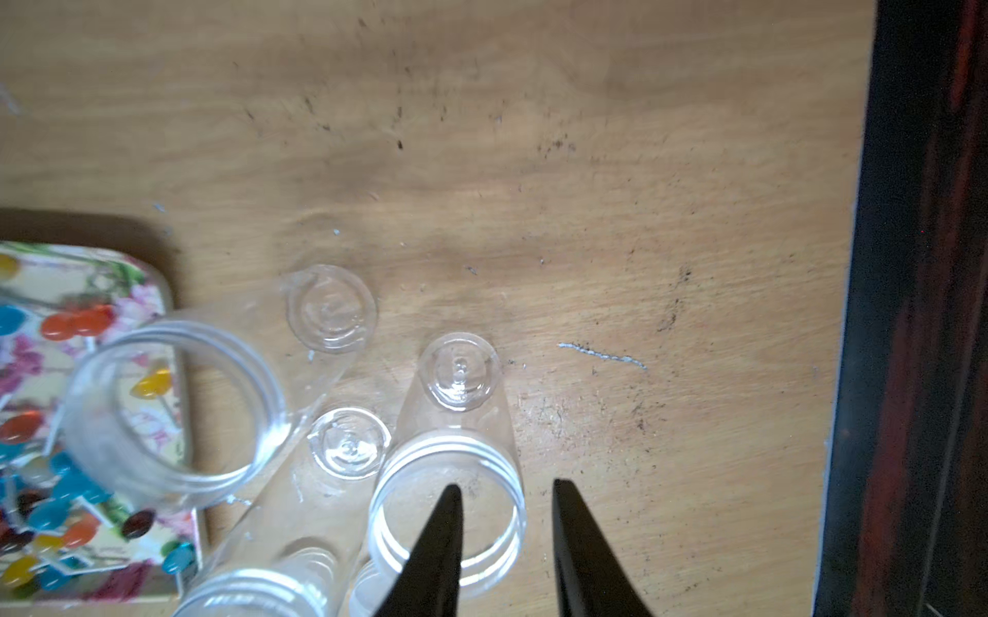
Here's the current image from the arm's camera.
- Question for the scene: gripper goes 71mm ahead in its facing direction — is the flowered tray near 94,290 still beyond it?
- yes
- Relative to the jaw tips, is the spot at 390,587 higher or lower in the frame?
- lower
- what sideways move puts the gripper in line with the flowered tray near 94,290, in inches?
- left by 9in
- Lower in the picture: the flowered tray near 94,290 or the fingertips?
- the fingertips
